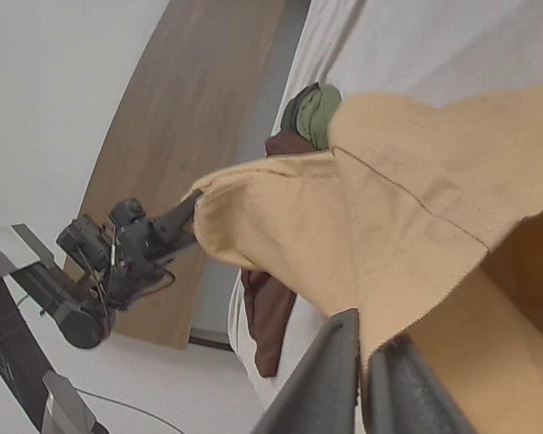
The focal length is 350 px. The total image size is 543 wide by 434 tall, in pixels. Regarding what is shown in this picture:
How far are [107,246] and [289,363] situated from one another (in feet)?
0.954

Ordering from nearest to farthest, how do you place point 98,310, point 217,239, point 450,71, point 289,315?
point 450,71 < point 217,239 < point 98,310 < point 289,315

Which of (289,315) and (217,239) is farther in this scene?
(289,315)

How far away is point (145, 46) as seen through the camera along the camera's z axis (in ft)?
3.612

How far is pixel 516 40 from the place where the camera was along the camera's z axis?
188mm

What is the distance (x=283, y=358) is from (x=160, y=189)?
0.679 meters

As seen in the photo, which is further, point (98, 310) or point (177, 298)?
point (177, 298)

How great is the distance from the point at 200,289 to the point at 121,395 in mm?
412

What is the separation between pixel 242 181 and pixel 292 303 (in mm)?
264

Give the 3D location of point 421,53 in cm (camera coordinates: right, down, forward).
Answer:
(15.4, -16.9, 32.1)

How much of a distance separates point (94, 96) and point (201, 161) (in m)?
0.411

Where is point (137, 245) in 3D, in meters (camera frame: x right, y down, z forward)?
(-0.157, 0.036, 0.426)

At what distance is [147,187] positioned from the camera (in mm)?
1056

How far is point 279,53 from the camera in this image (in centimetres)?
115.2

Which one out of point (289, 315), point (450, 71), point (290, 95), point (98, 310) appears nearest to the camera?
point (450, 71)

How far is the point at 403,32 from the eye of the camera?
370 mm

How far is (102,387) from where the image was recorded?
1030 mm

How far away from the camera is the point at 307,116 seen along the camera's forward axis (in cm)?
57.4

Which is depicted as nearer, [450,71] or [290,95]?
[450,71]

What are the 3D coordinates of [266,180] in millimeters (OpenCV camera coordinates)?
(-6, -33, 330)

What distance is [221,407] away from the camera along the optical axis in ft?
3.528

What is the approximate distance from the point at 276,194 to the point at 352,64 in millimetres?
347

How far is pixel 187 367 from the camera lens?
107.3 centimetres
